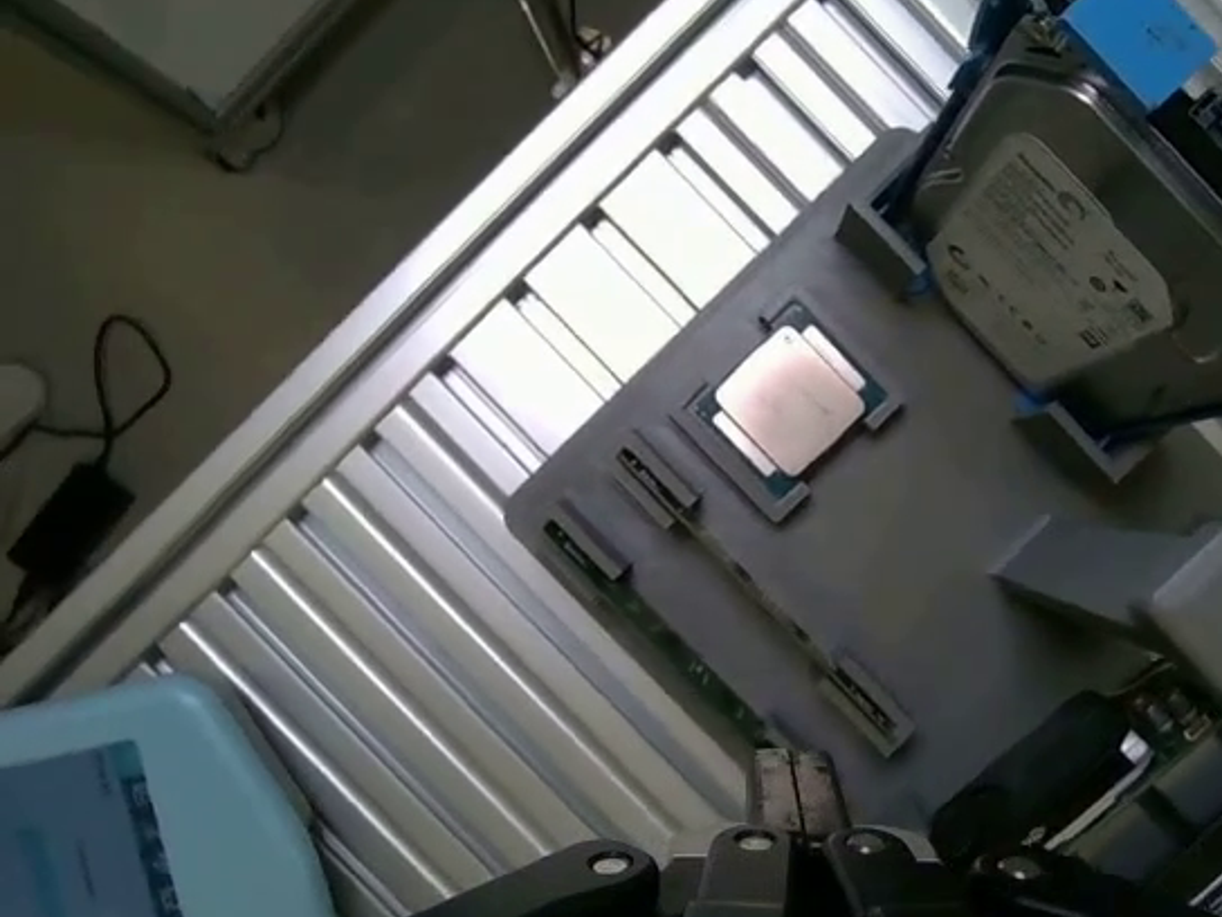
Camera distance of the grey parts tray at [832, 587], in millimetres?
324 millimetres
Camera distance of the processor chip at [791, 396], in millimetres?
309 millimetres
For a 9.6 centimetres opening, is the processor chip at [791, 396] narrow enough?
yes
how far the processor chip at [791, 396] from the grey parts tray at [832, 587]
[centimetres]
7 centimetres
